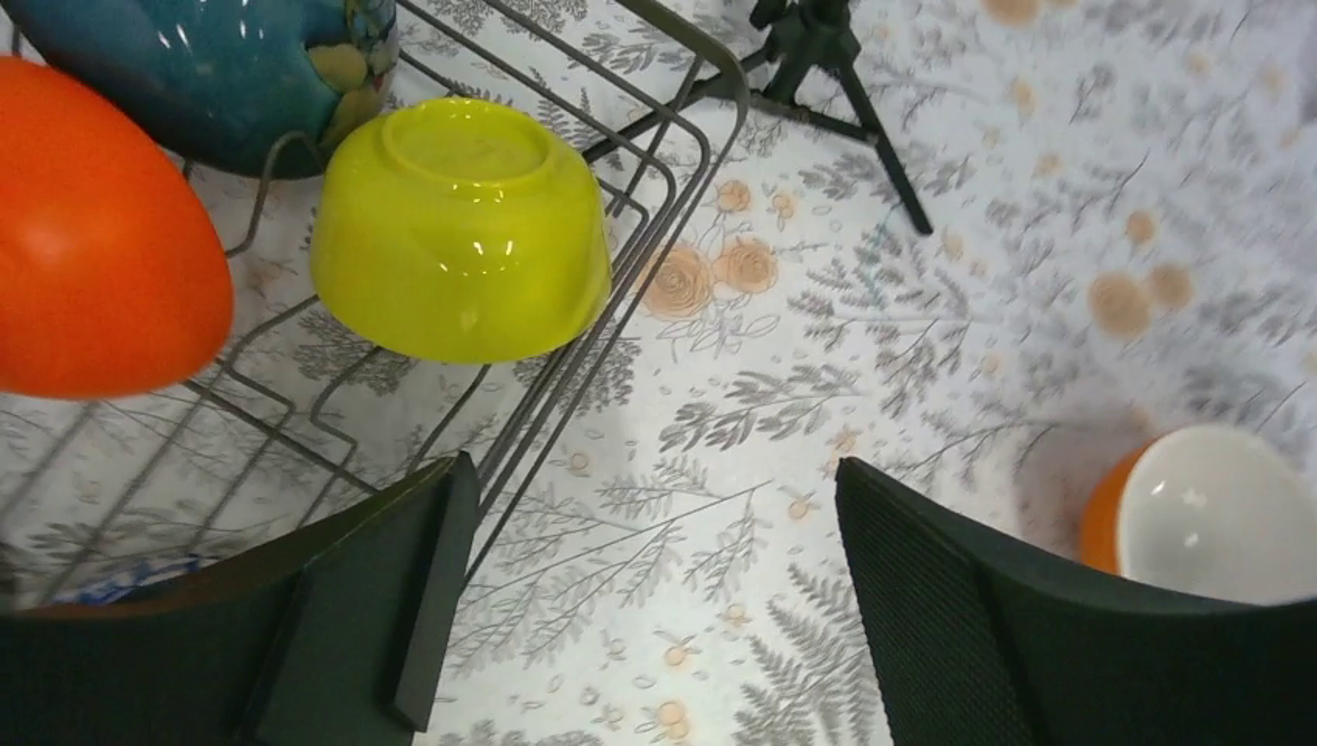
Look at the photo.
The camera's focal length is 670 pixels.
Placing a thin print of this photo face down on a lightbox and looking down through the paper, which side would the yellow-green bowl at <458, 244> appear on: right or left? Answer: Right.
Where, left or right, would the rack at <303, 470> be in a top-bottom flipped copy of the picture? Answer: Left.
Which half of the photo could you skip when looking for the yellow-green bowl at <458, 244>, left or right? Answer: Right.
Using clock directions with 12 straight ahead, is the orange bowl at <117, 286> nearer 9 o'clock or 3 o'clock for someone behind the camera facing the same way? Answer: 9 o'clock.
